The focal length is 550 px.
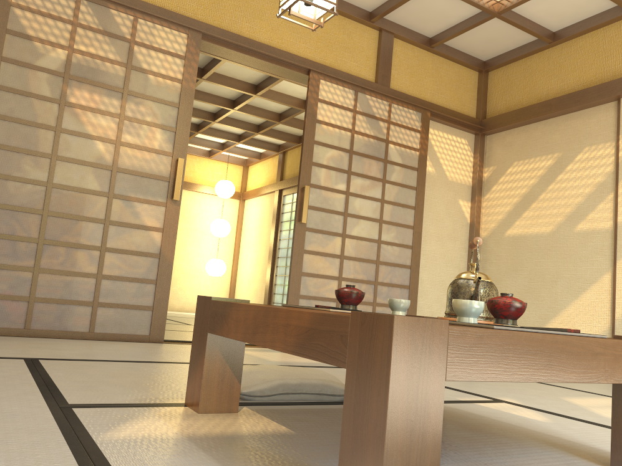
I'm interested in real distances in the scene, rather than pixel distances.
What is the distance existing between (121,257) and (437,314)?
2.97 meters

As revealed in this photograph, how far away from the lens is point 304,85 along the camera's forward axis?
6.53 metres

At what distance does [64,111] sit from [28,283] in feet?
3.66

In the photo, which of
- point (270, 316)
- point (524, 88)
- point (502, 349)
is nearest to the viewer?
point (502, 349)

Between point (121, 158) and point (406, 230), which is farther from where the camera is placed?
point (406, 230)

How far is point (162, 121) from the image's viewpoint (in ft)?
12.7

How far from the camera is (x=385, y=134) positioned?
4.91 m

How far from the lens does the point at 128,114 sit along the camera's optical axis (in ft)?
12.4

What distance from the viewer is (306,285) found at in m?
4.40

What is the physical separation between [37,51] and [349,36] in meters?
2.57

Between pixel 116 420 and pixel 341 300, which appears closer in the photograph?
pixel 116 420

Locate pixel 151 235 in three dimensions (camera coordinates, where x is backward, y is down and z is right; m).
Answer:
(-3.79, 0.01, -1.10)

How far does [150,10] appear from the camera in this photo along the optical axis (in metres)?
3.92

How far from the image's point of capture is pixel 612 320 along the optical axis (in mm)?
4242

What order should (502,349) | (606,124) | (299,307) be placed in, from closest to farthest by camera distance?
1. (502,349)
2. (299,307)
3. (606,124)

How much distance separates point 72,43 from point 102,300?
66.3 inches

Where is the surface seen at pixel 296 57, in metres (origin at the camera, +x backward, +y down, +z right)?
(-4.52, -1.44, -0.12)

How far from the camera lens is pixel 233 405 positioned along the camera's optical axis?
1.71 metres

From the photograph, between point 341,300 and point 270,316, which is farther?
point 341,300

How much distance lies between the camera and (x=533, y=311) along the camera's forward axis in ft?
16.0

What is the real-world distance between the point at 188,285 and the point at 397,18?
6557mm

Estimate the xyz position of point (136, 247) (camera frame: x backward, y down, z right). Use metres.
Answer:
(-3.74, 0.09, -1.18)

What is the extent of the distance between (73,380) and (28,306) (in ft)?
5.29
